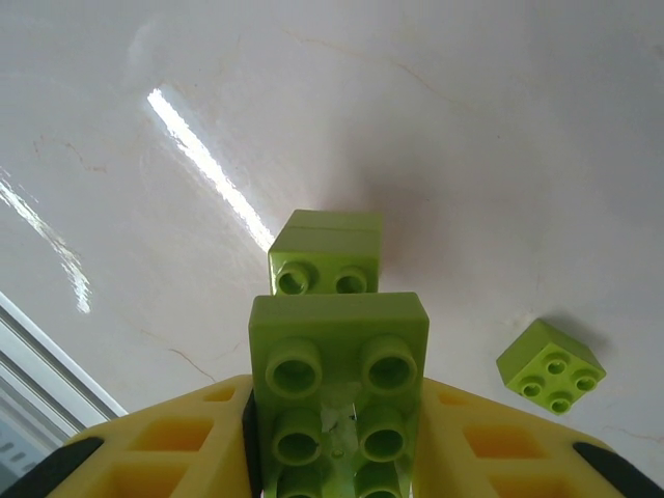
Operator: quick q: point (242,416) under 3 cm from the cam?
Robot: No
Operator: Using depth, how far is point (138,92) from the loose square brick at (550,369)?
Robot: Somewhere around 22.1 cm.
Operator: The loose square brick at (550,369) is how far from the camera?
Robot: The camera is 18.3 cm from the loose square brick at (550,369).
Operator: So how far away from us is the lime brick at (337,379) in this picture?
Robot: 7.9 cm.
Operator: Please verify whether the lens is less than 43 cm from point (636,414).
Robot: Yes
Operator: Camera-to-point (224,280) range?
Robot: 21.1 cm from the camera.
